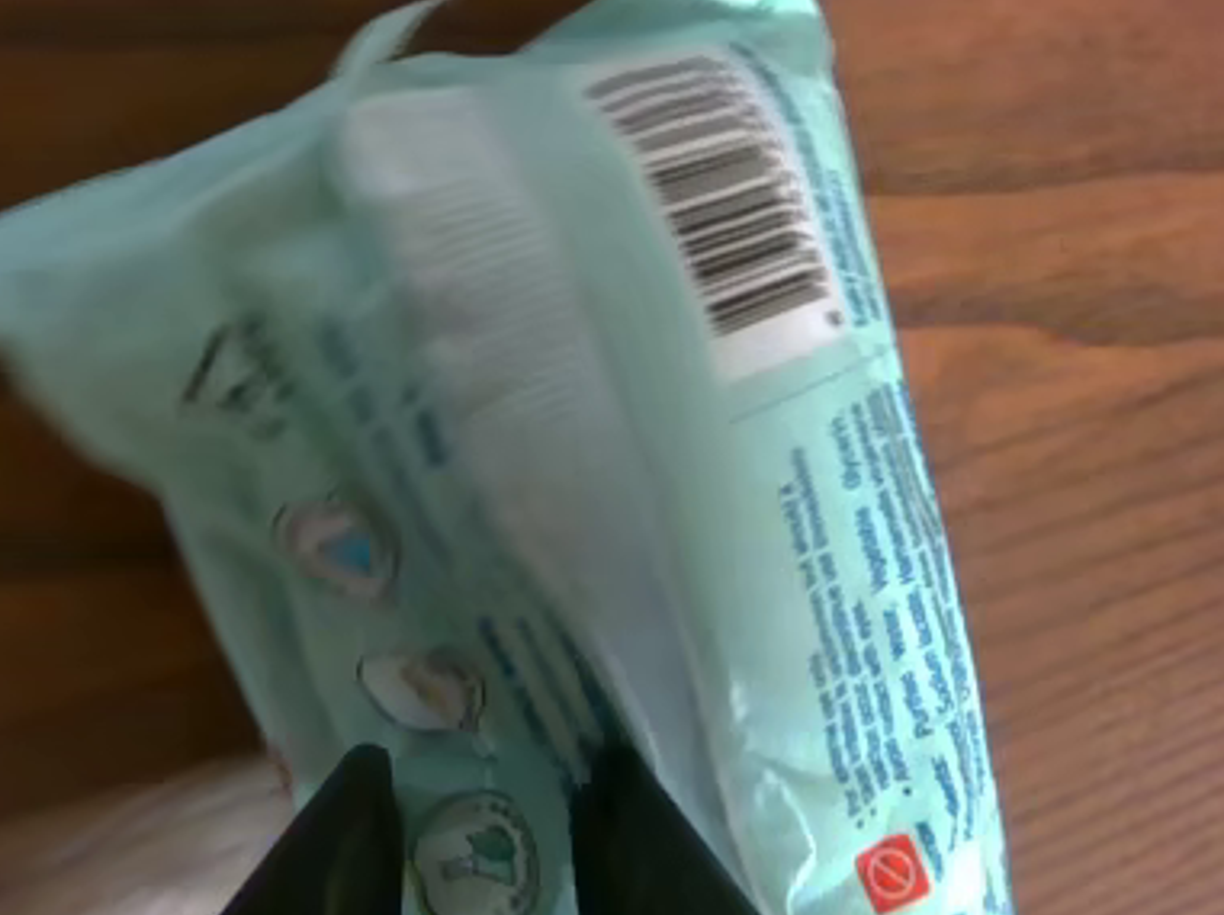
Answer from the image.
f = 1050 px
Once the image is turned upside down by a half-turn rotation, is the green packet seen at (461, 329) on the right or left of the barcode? right
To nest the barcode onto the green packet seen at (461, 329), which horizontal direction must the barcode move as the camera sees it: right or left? left
